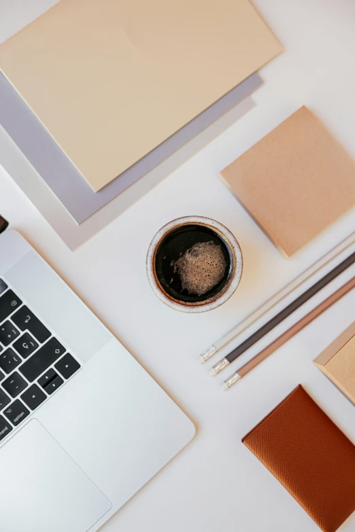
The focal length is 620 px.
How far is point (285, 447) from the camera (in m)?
0.514
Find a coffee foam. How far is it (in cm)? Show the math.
Location: (200, 268)
Endpoints: (186, 289), (216, 244)
Span in the image = √((216 − 186)² + (289 − 244)²) = 54 px
Real span ≈ 4.3 cm
Depth = focal length × real span ÷ span in the image = 620 × 4.3 ÷ 54 = 49.4 cm
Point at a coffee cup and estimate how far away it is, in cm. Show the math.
Location: (194, 263)
Endpoints: (176, 309), (211, 219)
Span in the image = √((211 − 176)² + (309 − 219)²) = 97 px
Real span ≈ 7.6 cm
Depth = focal length × real span ÷ span in the image = 620 × 7.6 ÷ 97 = 48.6 cm
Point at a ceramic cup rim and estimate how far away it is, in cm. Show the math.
Location: (228, 285)
Endpoints: (161, 300), (230, 231)
Span in the image = √((230 − 161)² + (300 − 231)²) = 98 px
Real span ≈ 7.4 cm
Depth = focal length × real span ÷ span in the image = 620 × 7.4 ÷ 98 = 46.8 cm
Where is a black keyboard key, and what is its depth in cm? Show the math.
Location: (42, 359)
Endpoints: (24, 376), (59, 343)
Span in the image = √((59 − 24)² + (376 − 343)²) = 48 px
Real span ≈ 3.8 cm
Depth = focal length × real span ÷ span in the image = 620 × 3.8 ÷ 48 = 49.1 cm
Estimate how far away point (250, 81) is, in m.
0.534
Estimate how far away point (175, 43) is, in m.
0.518
